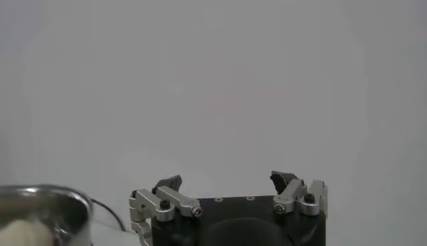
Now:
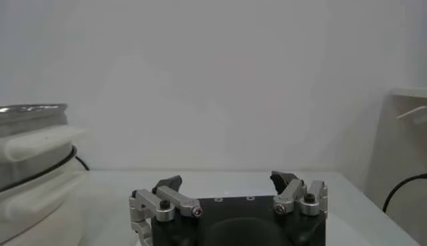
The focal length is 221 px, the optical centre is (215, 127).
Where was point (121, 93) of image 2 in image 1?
[167, 159]
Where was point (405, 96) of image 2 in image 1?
out of view
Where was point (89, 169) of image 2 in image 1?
[124, 231]
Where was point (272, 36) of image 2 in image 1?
[360, 118]
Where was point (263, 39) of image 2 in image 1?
[346, 120]
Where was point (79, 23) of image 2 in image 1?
[135, 84]
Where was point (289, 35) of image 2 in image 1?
[386, 119]
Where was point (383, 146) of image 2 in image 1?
out of view
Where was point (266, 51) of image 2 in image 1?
[349, 136]
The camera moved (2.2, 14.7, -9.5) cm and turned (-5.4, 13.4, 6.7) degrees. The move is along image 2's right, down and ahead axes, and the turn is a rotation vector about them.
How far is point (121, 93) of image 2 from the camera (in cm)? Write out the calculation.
Same point in image 1: (167, 159)
Lens distortion: small
Without the rotation = (167, 159) rotated by (5.4, -13.4, -6.7) degrees = (113, 149)
Disparity in y = 149 - 93 = 56 px
Pixels from centre = 149 - 127 = 22 px
Depth = (focal length * move down - pixels from centre * move ahead) / disparity = (221 * 14.7 - 22 * (-9.5)) / 56 = (3248.7 - (-209)) / 56 = 3457.7 / 56 = 61.7 cm
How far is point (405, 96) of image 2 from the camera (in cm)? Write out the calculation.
Same point in image 1: out of view, so can't triangulate
Depth ~ 54.0 cm
